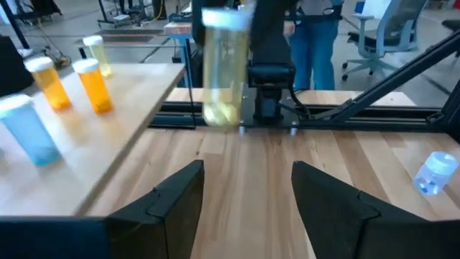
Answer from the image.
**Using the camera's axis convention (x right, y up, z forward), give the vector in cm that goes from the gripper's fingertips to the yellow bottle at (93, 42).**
-22.1, 15.6, 24.3

